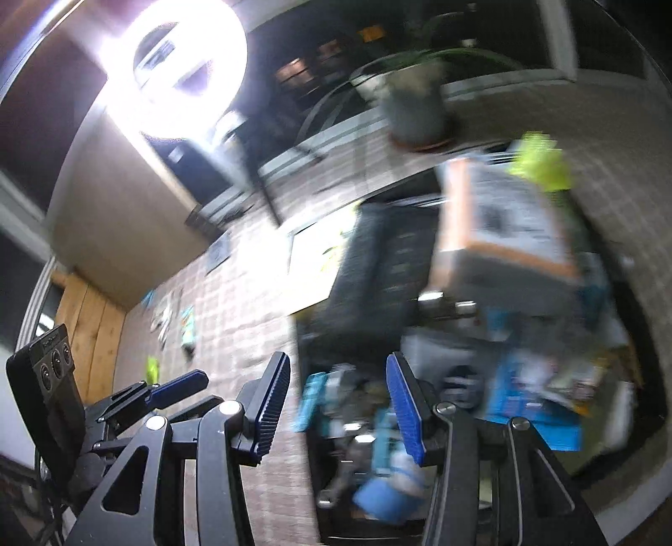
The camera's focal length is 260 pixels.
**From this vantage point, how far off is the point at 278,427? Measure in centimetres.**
Maybe 27 cm.

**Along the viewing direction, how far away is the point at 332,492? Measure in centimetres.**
Its depth is about 16 cm.

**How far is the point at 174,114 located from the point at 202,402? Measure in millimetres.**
447 mm

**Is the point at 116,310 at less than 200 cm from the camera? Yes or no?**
Yes.

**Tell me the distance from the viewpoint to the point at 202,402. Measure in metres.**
The point at 202,402 sits about 0.14 m away.

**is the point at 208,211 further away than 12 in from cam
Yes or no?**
Yes.

